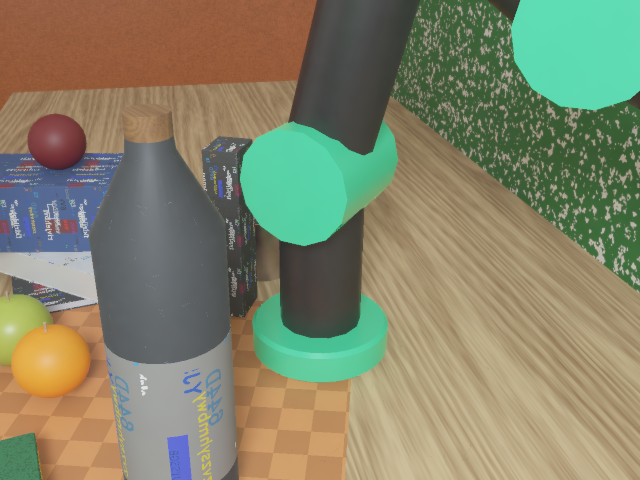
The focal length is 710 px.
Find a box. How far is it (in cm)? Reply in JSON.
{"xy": [236, 216], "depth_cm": 75.2}
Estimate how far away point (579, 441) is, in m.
0.63
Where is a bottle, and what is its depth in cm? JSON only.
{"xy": [165, 310], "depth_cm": 44.6}
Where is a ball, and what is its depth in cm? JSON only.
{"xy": [56, 141], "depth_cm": 82.1}
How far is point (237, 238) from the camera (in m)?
0.76
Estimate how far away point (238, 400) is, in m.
0.67
